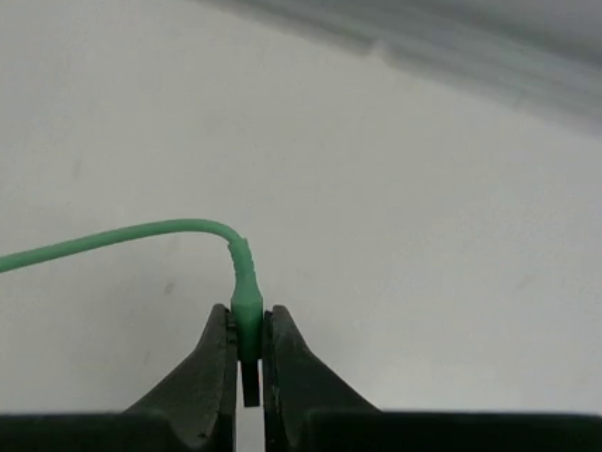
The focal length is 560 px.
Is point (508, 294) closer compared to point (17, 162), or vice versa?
point (508, 294)

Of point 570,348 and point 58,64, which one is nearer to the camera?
point 570,348

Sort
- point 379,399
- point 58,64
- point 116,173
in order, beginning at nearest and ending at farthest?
point 379,399 < point 116,173 < point 58,64

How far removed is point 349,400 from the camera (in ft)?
0.278

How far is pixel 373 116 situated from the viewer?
1.280 ft

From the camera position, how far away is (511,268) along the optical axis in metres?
0.356

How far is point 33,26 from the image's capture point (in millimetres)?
413

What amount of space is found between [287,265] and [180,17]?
0.692 feet

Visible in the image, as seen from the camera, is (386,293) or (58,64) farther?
(58,64)

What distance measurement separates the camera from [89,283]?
0.350m

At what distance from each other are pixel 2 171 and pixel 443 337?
1.040ft

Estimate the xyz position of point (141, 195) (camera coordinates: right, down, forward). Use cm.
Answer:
(-10.9, -2.1, 37.0)

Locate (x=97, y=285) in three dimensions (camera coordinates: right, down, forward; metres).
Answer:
(-0.132, 0.038, 0.350)

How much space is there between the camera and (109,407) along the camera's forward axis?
0.326 m

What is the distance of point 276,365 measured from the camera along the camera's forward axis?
0.099 meters

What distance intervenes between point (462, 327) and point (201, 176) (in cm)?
19.3

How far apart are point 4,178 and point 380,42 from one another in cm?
28.8

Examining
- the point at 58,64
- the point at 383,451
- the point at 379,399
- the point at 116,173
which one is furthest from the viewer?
the point at 58,64

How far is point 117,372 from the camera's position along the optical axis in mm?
332

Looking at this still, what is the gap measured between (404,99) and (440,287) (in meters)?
0.135

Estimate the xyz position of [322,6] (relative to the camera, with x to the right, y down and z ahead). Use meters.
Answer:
(0.016, -0.169, 0.430)

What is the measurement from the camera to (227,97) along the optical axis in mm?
394

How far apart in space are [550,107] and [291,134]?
18.2 centimetres
